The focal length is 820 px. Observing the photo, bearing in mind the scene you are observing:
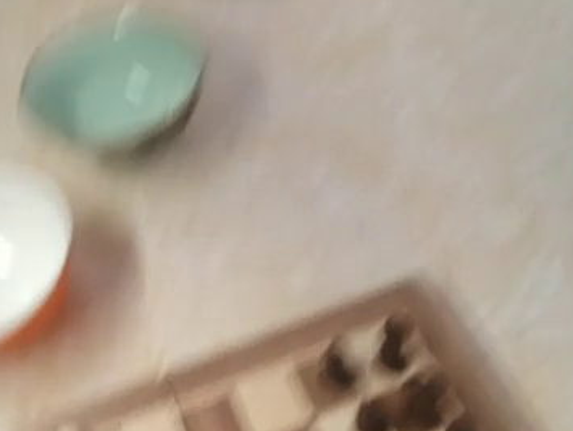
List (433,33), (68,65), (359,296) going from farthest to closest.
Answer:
(433,33) → (68,65) → (359,296)

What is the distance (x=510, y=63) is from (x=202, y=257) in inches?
9.93

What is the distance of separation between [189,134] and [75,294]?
0.448ft

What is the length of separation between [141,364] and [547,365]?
0.700 feet

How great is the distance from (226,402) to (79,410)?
2.89 inches

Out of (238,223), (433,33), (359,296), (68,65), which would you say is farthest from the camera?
(433,33)

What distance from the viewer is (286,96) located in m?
0.55

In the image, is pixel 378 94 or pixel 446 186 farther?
pixel 378 94

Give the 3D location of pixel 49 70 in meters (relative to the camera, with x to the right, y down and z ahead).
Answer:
(-0.154, -0.095, 0.517)

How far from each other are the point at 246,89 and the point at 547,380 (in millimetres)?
280

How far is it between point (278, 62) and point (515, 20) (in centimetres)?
17.6

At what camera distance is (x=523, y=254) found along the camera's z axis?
1.498 ft

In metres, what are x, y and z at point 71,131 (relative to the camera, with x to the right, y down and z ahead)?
(-0.136, -0.053, 0.508)

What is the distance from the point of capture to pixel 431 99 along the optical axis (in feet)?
1.77

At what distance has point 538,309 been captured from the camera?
1.422 feet

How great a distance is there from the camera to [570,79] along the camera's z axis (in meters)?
0.54

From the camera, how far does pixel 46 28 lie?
0.63 meters

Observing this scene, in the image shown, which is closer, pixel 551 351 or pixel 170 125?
pixel 551 351

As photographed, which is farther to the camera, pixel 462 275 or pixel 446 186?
pixel 446 186

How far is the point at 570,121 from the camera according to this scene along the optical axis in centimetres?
51.6

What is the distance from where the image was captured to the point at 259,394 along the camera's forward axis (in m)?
0.39

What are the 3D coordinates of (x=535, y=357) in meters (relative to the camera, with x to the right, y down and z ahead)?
(0.129, 0.073, 0.416)

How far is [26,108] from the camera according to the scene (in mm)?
482
